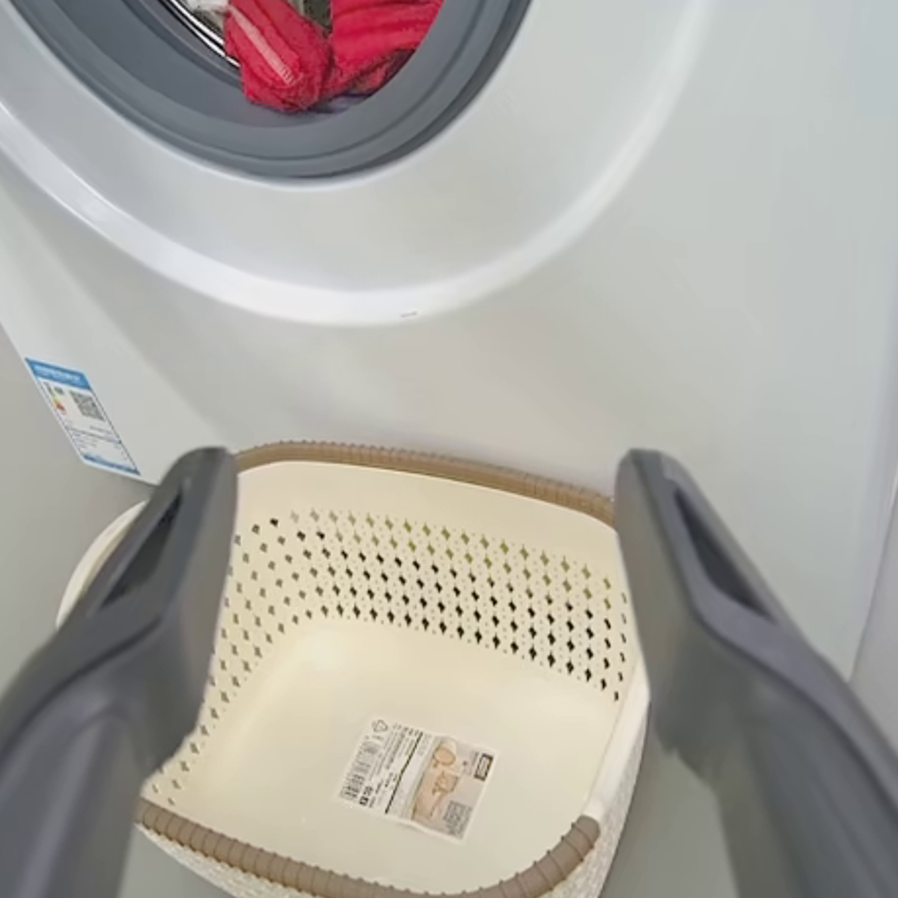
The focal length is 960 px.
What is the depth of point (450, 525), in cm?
53.0
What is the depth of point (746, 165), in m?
0.336
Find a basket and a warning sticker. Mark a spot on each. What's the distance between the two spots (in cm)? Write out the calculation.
Basket: pixel (425, 599), depth ≈ 57.0 cm
Warning sticker: pixel (417, 775), depth ≈ 50.7 cm
Offset across the image ≈ 7.5 cm
Depth offset = 57.0 − 50.7 = 6.3 cm
Distance = √(offset across the image² + depth offset²) = √(7.5² + 6.3²) = 9.8 cm
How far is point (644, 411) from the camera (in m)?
0.434
